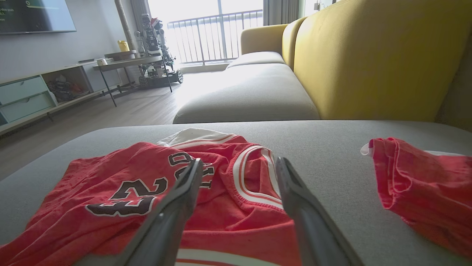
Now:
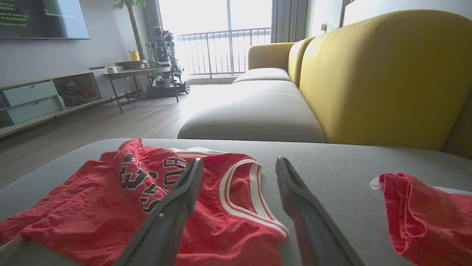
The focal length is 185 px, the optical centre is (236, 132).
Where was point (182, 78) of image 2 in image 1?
[175, 67]
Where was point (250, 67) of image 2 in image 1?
[243, 52]
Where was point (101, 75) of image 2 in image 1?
[91, 68]
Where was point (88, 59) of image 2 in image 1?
[76, 52]
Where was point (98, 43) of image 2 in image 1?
[85, 35]
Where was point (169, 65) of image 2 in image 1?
[159, 54]
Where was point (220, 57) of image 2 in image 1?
[212, 43]
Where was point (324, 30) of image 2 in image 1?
[317, 9]
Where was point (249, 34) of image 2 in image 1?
[241, 17]
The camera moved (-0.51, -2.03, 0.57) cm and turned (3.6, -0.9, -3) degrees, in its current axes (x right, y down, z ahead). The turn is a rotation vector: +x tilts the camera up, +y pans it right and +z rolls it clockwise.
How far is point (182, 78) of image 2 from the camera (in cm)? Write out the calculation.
Same point in image 1: (175, 67)
Lens distortion: small
With the camera's turn undone = (175, 67) rotated by (-3.6, 0.9, 3) degrees = (182, 77)
Parallax in y = 77 − 78 = -1 px, too small to triangulate
Depth by eye ≈ 307.4 cm
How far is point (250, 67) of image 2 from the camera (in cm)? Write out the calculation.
Same point in image 1: (243, 52)
Lens distortion: small
With the camera's turn undone = (243, 52) rotated by (-3.6, 0.9, 3) degrees = (249, 66)
Parallax in x = 249 − 250 = -1 px, too small to triangulate
Depth by eye ≈ 275.3 cm
